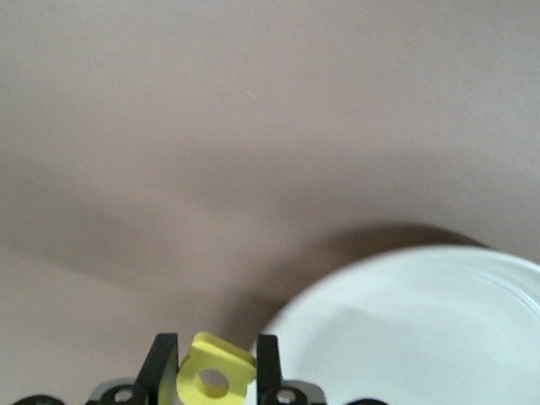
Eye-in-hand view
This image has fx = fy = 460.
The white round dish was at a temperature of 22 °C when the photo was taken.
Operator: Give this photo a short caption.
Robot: Gripper beside a round dish
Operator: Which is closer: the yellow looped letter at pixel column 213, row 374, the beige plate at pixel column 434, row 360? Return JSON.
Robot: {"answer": "yellow looped letter"}
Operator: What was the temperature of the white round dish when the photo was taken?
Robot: The white round dish was at 22 °C.
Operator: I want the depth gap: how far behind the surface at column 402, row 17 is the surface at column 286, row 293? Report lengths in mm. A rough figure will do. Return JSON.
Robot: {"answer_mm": 36}
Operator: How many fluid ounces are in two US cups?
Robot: Two US cups hold 16 US fluid ounces.
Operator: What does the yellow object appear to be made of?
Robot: Plastic
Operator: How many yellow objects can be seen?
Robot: There is one yellow object.
